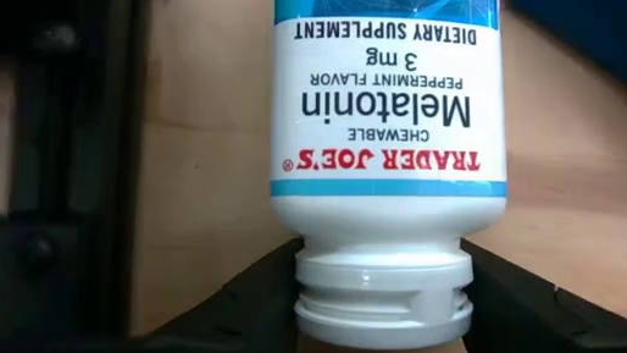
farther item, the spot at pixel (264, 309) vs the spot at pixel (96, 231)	spot at pixel (96, 231)
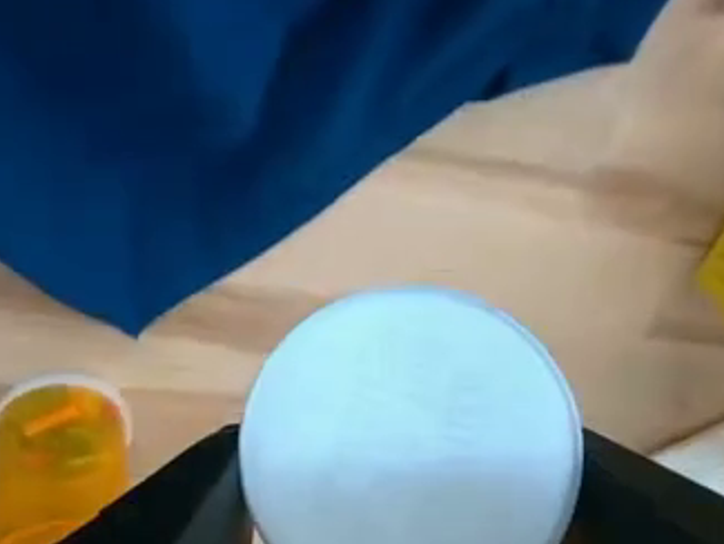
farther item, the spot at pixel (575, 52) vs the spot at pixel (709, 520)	spot at pixel (575, 52)
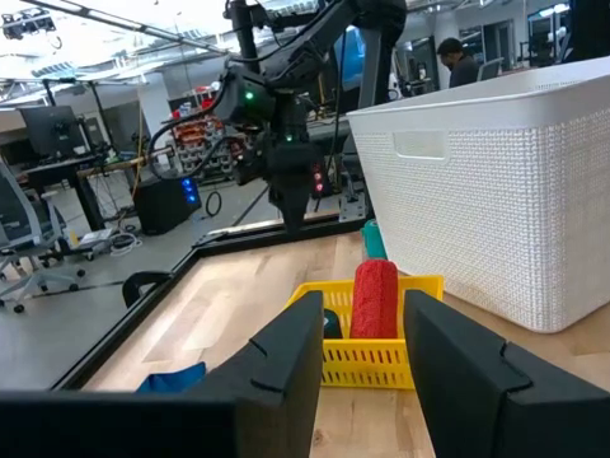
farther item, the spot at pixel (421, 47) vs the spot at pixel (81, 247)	spot at pixel (421, 47)
